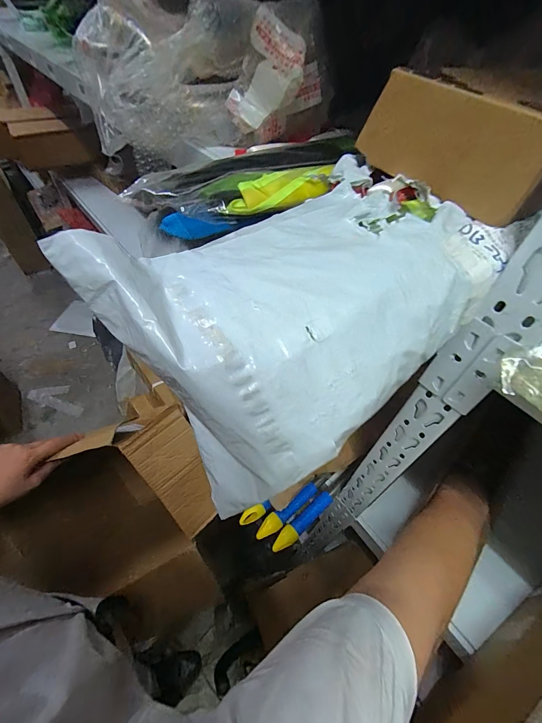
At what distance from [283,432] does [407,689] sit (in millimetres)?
250

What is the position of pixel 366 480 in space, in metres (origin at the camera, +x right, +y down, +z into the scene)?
(0.155, 0.192, 0.509)

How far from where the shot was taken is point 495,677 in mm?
406

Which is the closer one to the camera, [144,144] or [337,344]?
[337,344]

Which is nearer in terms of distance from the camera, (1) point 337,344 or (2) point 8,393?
(1) point 337,344

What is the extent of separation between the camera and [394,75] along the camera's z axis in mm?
243

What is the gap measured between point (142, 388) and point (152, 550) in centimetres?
87.1

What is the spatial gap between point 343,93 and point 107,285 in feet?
1.719

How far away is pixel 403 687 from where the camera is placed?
239mm

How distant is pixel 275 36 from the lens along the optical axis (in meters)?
0.397

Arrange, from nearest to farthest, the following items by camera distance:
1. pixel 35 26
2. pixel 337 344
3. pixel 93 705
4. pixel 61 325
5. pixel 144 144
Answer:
pixel 337 344
pixel 93 705
pixel 144 144
pixel 35 26
pixel 61 325

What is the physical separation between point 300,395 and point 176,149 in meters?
0.486

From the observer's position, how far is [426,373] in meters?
0.321

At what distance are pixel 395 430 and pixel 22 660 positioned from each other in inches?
16.37

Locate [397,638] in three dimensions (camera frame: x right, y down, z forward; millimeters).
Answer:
(106, 231, 263)

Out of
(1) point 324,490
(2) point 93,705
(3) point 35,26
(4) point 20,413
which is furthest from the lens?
(4) point 20,413

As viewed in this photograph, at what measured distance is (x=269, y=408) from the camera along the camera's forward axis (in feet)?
0.497

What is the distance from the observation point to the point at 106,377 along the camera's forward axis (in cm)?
209.3

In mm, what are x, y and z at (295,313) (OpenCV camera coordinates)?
(12, -25, 161)

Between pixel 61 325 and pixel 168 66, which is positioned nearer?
pixel 168 66

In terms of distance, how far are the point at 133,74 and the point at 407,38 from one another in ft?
1.329

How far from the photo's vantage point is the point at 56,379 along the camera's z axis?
2.114 meters

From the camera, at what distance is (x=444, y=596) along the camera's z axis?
0.321 m
